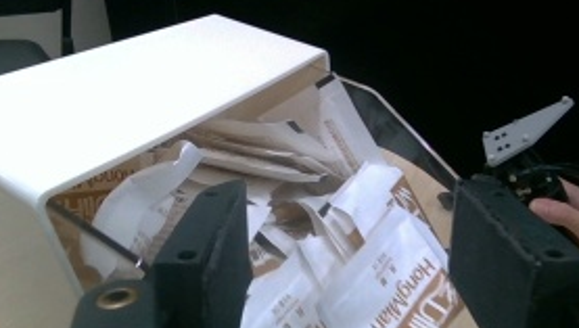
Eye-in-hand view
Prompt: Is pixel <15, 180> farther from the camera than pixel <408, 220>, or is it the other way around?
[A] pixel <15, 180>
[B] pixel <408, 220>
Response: B

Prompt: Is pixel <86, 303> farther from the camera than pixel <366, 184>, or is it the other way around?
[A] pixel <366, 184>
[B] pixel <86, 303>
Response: A

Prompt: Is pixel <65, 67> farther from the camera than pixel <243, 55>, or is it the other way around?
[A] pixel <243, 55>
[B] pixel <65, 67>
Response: A

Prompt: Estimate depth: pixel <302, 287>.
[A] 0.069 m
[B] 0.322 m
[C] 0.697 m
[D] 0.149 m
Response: D

